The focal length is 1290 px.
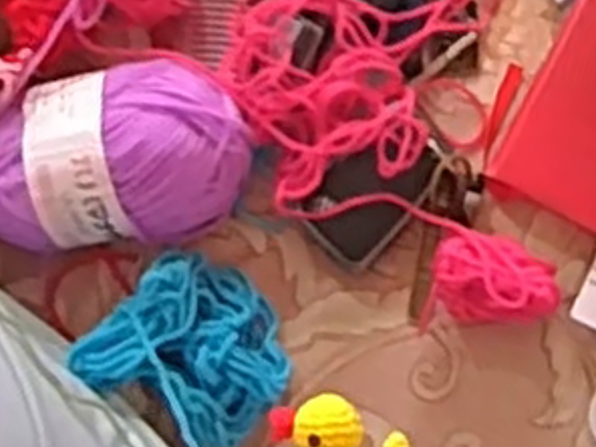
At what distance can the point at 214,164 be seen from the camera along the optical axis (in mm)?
515

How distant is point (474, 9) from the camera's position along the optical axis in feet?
1.81

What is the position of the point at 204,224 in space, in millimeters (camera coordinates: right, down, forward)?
(-38, 0, 536)

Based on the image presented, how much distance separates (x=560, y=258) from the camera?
1.778 feet

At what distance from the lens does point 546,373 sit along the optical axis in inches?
21.20

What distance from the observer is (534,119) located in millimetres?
538

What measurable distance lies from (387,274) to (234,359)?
0.07m

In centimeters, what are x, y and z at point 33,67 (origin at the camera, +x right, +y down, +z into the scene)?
(-10.5, -6.2, 52.2)

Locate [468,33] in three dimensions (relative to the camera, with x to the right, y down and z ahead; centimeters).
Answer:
(7.4, -8.2, 55.1)

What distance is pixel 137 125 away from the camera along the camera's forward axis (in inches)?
19.83

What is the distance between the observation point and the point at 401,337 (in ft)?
1.79

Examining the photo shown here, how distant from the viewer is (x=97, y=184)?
512 mm

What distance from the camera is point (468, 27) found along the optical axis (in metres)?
0.55
